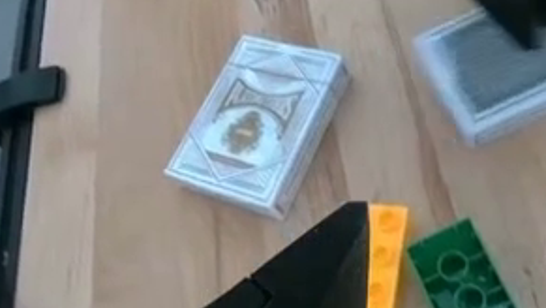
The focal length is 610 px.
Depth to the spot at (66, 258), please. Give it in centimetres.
34.7
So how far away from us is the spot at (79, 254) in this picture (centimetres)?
34.5
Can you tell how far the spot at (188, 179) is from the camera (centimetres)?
31.9
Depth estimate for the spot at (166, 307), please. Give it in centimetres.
31.2
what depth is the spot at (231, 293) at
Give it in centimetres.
7.3
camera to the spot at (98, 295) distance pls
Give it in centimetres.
32.9
